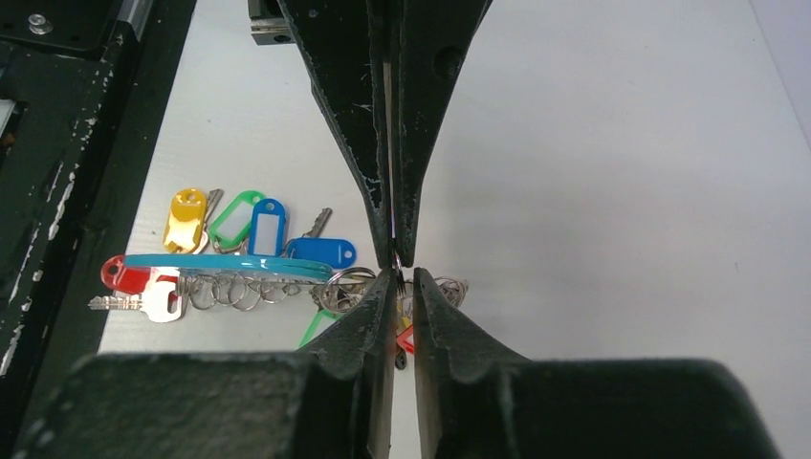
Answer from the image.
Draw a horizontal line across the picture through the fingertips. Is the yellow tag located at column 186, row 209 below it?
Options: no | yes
no
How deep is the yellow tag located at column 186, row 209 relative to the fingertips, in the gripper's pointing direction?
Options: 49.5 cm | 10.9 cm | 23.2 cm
10.9 cm
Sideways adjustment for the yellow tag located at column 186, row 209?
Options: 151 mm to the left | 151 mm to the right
151 mm to the left
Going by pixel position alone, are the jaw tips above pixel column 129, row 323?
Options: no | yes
yes
